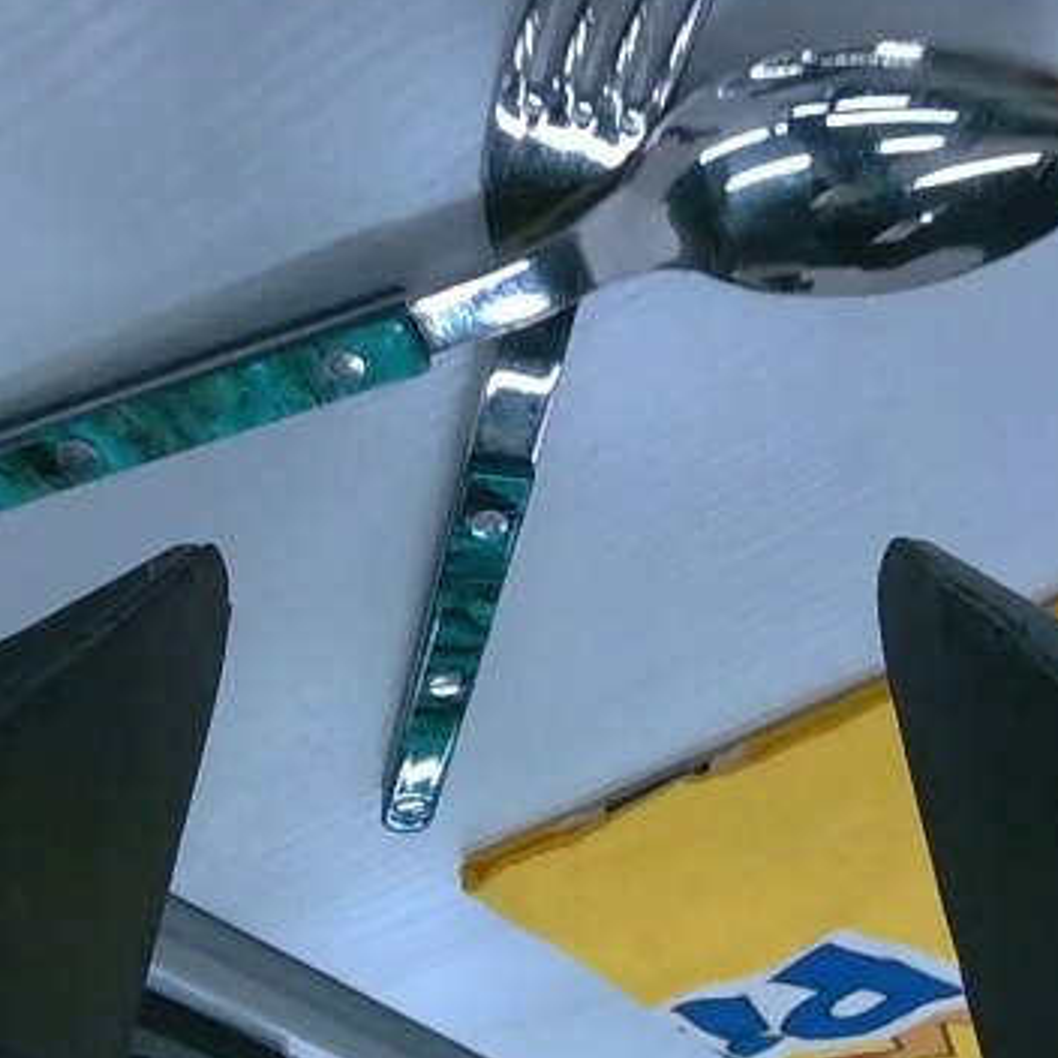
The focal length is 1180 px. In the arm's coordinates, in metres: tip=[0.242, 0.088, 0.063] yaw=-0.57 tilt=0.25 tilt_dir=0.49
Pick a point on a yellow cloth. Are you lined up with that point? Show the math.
Yellow cloth: at (755, 897)
Going straight down, the gripper lands at: (515, 364)
Offset right in the picture: about 0.059 m
Offset up in the picture: about -0.181 m
Picture right, in the arm's axes = (cos(yaw), sin(yaw)) = (cos(-0.57), sin(-0.57)) = (0.842, -0.540)
Picture up, in the arm's axes = (-sin(yaw), cos(yaw)) = (0.540, 0.842)
Move = offset right * picture right + offset up * picture up = 0.059 * (0.842, -0.540) + (-0.181) * (0.540, 0.842) = (-0.048, -0.184) m
Target = tip + move = (0.242, 0.088) + (-0.048, -0.184) = (0.194, -0.096) m
Length of the move = sqrt((-0.048)^2 + (-0.184)^2) = 0.190 m
Lined up (within 0.02 m)? 0.190 >= 0.02, so no
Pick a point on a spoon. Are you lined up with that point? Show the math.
Spoon: at (891, 166)
Going straight down, the gripper lands at: (515, 364)
Offset right in the picture: about 0.047 m
Offset up in the picture: about 0.040 m
Picture right, in the arm's axes = (cos(yaw), sin(yaw)) = (cos(-0.57), sin(-0.57)) = (0.842, -0.540)
Picture up, in the arm's axes = (-sin(yaw), cos(yaw)) = (0.540, 0.842)
Move = offset right * picture right + offset up * picture up = 0.047 * (0.842, -0.540) + 0.040 * (0.540, 0.842) = (0.061, 0.008) m
Target = tip + move = (0.242, 0.088) + (0.061, 0.008) = (0.303, 0.096) m
Length of the move = sqrt(0.061^2 + 0.008^2) = 0.062 m
Lined up (within 0.02 m)? 0.062 >= 0.02, so no
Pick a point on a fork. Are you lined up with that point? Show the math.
Fork: at (569, 121)
Going straight down, the gripper lands at: (515, 364)
Offset right in the picture: about 0.009 m
Offset up in the picture: about 0.040 m
Picture right, in the arm's axes = (cos(yaw), sin(yaw)) = (cos(-0.57), sin(-0.57)) = (0.842, -0.540)
Picture up, in the arm's axes = (-sin(yaw), cos(yaw)) = (0.540, 0.842)
Move = offset right * picture right + offset up * picture up = 0.009 * (0.842, -0.540) + 0.040 * (0.540, 0.842) = (0.029, 0.029) m
Target = tip + move = (0.242, 0.088) + (0.029, 0.029) = (0.271, 0.117) m
Length of the move = sqrt(0.029^2 + 0.029^2) = 0.041 m
Lined up (within 0.02 m)? 0.041 >= 0.02, so no
